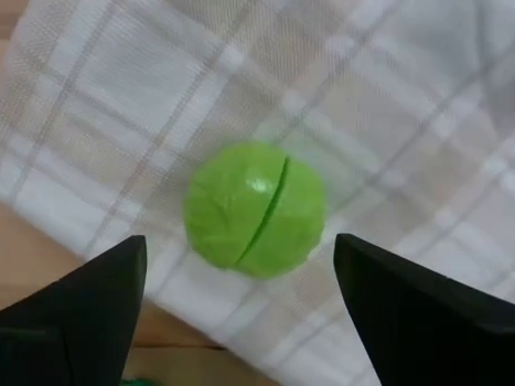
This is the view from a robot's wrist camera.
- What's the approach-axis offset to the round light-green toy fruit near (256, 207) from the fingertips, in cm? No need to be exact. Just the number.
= 1
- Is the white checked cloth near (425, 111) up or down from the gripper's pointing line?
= up
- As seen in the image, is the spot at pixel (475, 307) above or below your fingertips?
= below
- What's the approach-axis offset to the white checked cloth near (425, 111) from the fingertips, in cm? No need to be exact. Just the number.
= 4
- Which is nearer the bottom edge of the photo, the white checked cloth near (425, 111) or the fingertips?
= the fingertips
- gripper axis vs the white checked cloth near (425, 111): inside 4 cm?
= no
